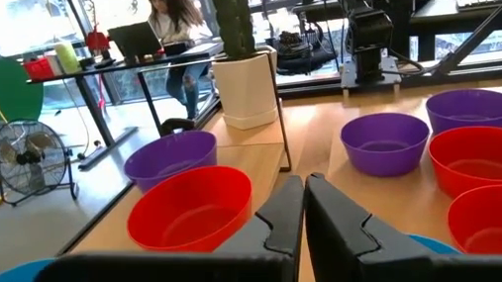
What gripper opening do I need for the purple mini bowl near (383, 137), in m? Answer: 0.114 m
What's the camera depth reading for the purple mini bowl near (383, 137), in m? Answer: 0.500 m
